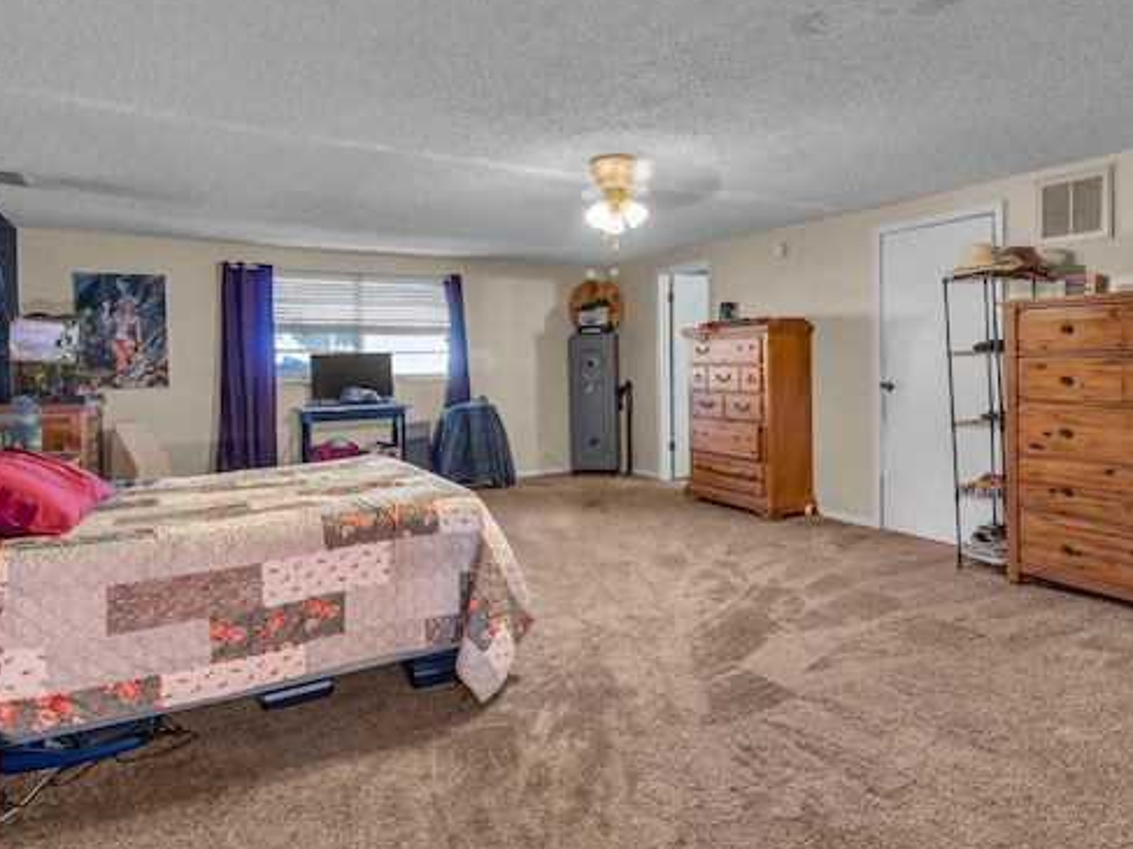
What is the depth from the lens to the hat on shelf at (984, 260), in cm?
377.7
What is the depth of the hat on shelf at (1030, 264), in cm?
378.1
